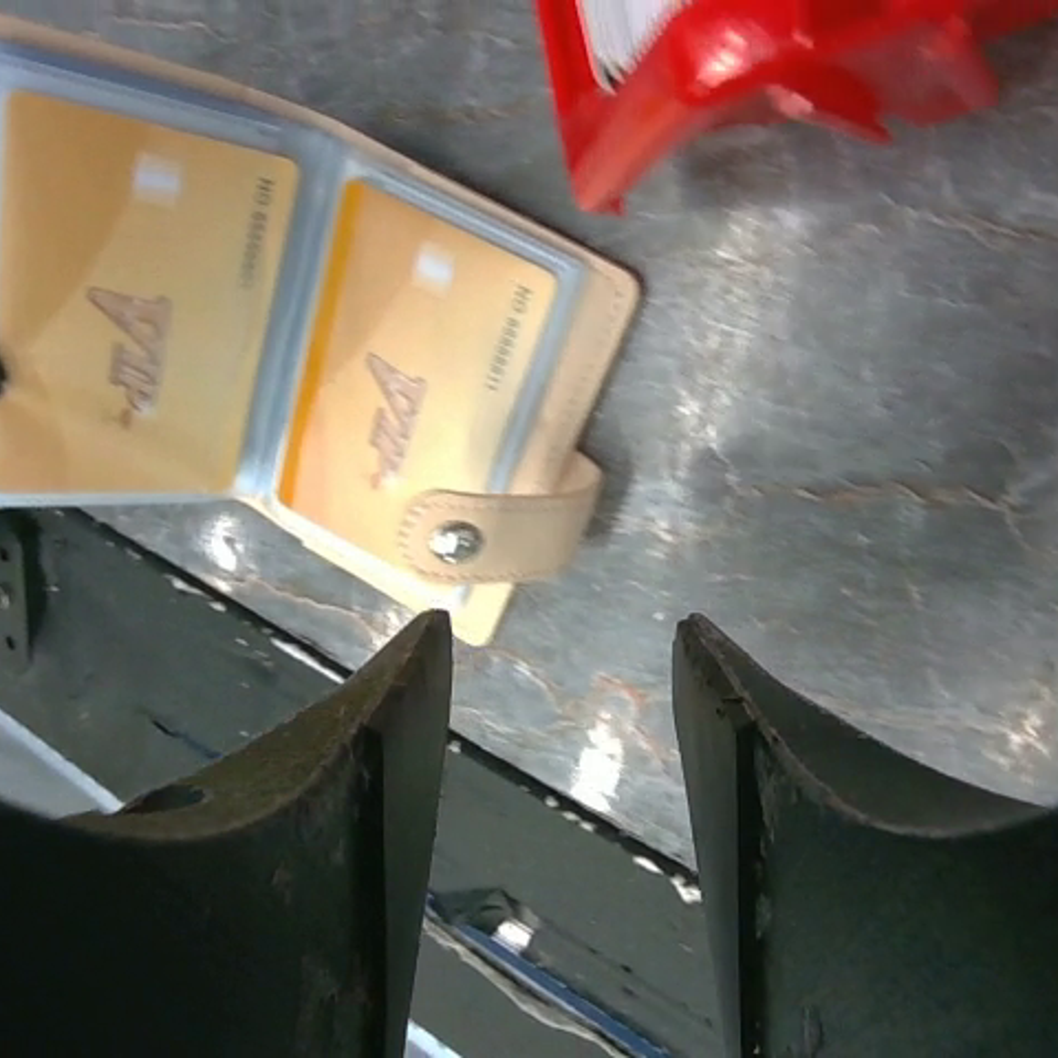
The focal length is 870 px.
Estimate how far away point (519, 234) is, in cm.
18.1
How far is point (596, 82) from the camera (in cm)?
12.7
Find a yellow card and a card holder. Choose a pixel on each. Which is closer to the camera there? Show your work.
Yellow card: at (142, 232), depth: about 17.5 cm
Card holder: at (422, 364), depth: about 19.7 cm
Depths: 17.5 < 19.7
Answer: yellow card
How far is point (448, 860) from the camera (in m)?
0.261
